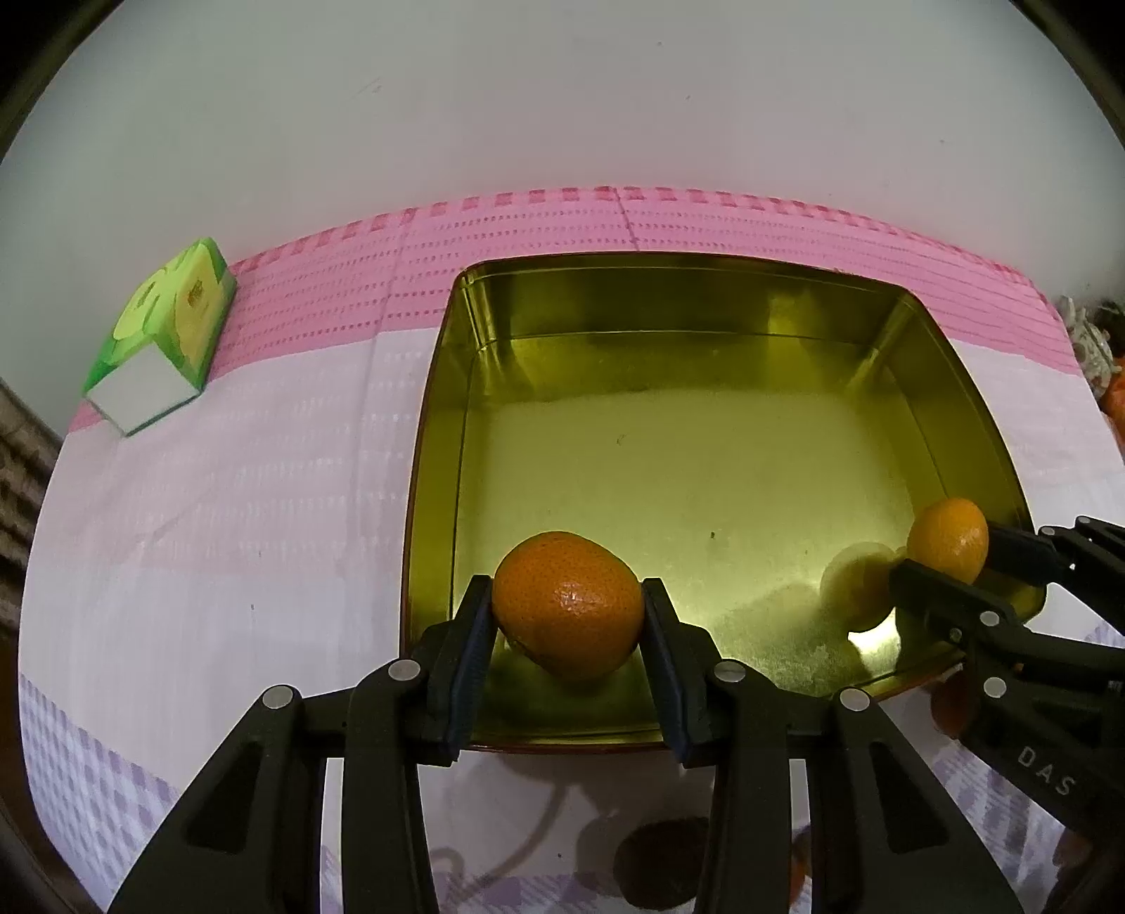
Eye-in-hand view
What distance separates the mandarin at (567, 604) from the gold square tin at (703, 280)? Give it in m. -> 0.145 metres
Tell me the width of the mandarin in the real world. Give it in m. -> 0.041 metres
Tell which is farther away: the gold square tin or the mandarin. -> the gold square tin
